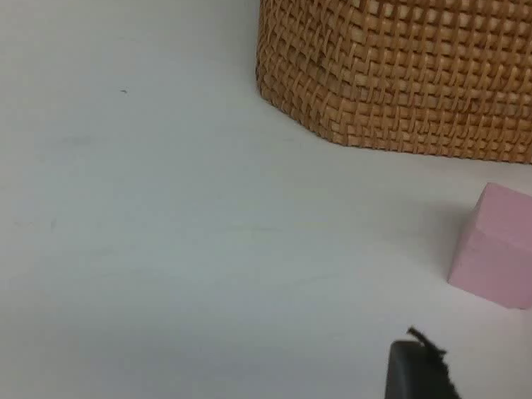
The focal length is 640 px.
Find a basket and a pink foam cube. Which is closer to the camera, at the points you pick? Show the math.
Basket: at (506, 61), depth ≈ 29.9 cm
Pink foam cube: at (509, 256), depth ≈ 25.1 cm
Compare the depths: 25.1 < 29.9
Closer to the camera: pink foam cube
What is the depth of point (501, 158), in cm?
34.2
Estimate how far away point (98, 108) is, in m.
0.33
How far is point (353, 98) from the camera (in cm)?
31.3
